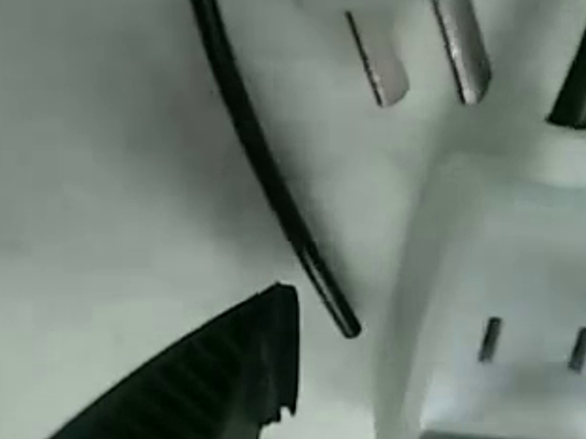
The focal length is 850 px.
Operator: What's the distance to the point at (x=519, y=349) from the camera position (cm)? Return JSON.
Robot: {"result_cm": 12.1}
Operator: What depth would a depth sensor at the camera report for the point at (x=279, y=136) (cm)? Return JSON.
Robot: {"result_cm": 12.9}
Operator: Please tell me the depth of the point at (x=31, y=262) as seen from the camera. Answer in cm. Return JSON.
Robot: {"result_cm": 13.9}
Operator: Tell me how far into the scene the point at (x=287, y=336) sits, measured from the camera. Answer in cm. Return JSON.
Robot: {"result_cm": 12.4}
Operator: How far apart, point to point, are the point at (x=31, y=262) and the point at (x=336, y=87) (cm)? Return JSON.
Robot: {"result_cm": 5.6}
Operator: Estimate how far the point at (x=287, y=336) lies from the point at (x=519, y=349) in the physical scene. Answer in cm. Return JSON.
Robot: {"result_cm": 3.4}
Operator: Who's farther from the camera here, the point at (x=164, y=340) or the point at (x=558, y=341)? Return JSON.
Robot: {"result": "point at (x=164, y=340)"}
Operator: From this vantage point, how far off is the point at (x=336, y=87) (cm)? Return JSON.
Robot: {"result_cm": 12.5}
